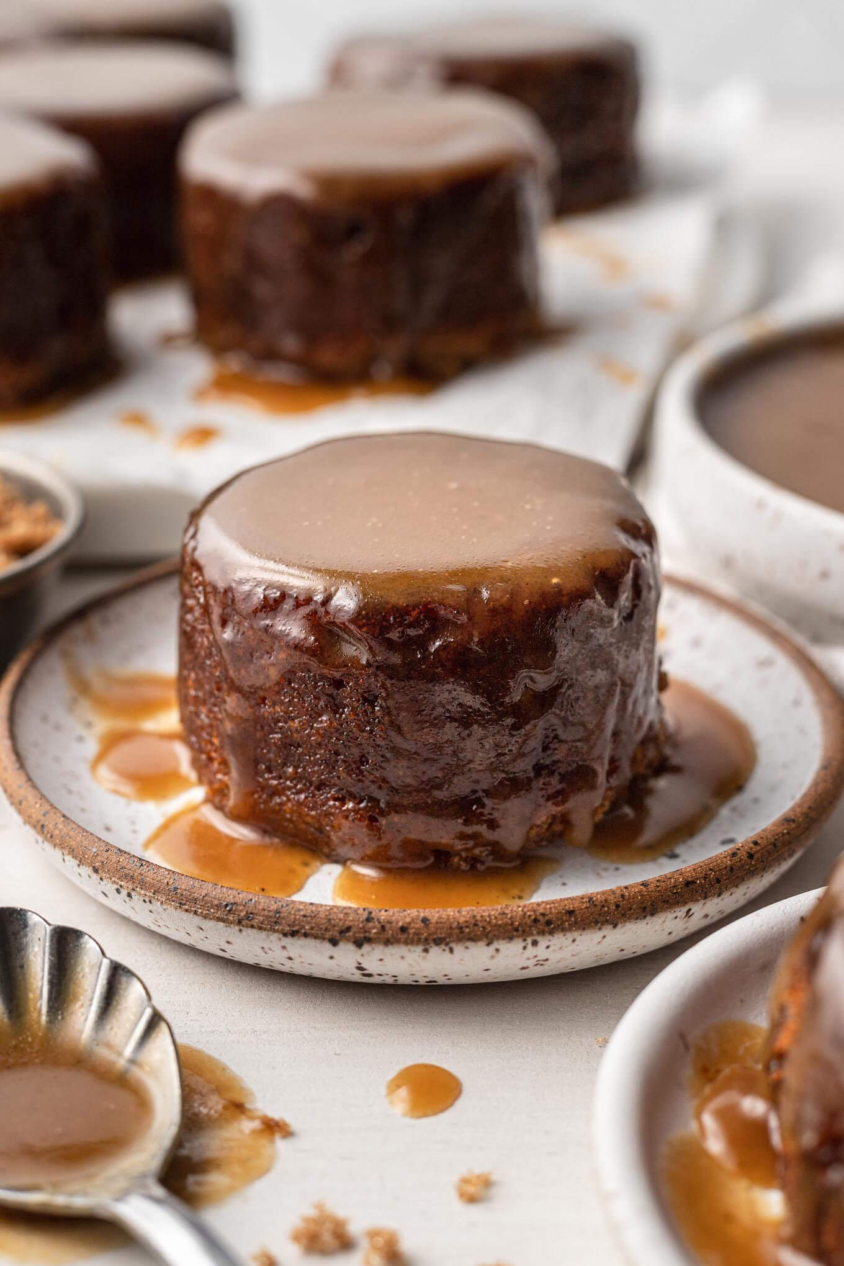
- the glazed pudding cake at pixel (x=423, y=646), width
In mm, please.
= 73
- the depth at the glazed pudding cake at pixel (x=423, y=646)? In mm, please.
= 338
